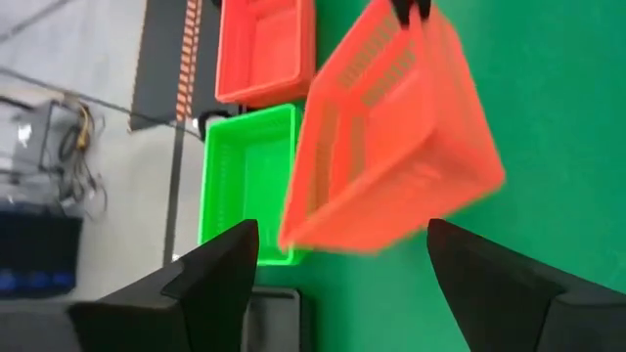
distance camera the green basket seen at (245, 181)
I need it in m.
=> about 0.382 m
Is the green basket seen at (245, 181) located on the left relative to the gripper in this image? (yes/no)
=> yes
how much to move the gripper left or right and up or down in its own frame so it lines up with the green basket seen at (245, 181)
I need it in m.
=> left 0.096 m, then down 0.078 m
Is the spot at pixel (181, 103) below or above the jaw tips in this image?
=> above
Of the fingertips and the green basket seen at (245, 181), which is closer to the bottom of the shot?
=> the fingertips
